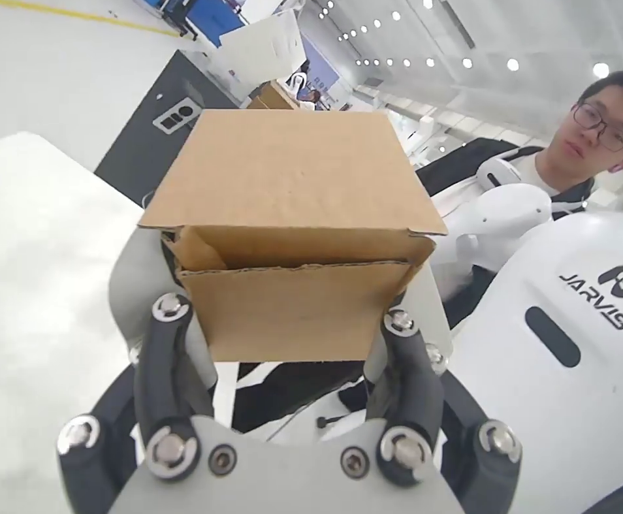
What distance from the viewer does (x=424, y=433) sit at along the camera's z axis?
0.069 metres

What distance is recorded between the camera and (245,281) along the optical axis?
3.61 inches

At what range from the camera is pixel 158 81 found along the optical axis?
1027 mm

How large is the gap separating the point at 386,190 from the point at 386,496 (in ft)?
0.244

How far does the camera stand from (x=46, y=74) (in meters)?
1.763

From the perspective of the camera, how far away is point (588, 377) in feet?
0.896

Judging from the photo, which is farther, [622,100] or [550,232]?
[622,100]

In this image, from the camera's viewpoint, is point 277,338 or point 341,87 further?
point 341,87

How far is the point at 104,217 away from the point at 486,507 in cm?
69.8

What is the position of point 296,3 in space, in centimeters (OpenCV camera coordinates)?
(-29.3, -536.7, 620.5)

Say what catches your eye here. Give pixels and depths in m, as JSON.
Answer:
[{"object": "carton", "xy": [293, 181], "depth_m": 0.095}]

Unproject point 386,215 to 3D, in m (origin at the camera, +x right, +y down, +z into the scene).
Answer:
(0.021, -0.012, 0.088)

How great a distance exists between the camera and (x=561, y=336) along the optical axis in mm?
301

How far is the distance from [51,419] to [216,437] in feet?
1.394

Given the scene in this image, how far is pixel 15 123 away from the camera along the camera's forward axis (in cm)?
136.6

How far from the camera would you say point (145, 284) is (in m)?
0.083

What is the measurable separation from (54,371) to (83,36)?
3451 millimetres

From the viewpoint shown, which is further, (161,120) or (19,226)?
(19,226)
